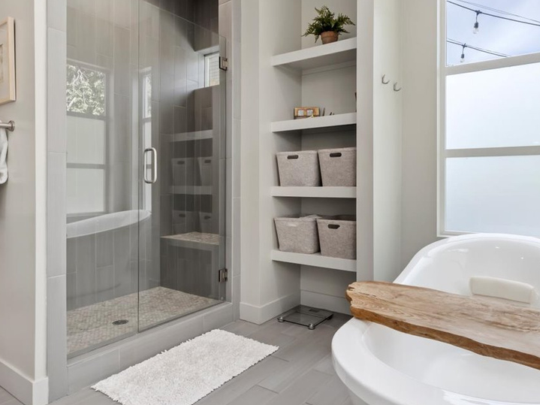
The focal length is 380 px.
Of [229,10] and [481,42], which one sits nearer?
[481,42]

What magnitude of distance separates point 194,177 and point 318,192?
0.79m

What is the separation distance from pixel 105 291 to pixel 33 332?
1.18 ft

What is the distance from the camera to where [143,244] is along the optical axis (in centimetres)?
218

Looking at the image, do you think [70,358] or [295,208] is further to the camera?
[295,208]

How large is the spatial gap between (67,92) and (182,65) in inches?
28.5

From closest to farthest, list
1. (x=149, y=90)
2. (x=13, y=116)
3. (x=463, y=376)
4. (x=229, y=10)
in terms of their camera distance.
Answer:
(x=463, y=376)
(x=13, y=116)
(x=149, y=90)
(x=229, y=10)

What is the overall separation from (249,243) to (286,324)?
59cm

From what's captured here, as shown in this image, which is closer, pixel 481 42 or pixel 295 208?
pixel 481 42

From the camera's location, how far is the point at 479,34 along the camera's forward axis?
221 cm

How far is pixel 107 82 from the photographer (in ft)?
6.52

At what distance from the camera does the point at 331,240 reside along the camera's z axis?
7.91 ft

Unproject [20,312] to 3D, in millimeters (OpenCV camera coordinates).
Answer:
(-1072, 474, 1780)

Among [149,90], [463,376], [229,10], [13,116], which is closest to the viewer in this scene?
[463,376]

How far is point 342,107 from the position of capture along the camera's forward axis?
2.65 metres

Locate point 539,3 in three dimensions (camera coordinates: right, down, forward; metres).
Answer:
(1.56, -1.16, 2.01)

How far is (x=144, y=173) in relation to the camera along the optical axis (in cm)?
215

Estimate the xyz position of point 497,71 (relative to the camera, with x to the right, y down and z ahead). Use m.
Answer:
(1.39, -0.80, 2.15)

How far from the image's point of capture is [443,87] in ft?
7.62

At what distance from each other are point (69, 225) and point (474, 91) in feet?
7.79

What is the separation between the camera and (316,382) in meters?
1.82

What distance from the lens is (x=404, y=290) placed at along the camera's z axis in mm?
1384

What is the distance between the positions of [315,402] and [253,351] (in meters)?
0.56
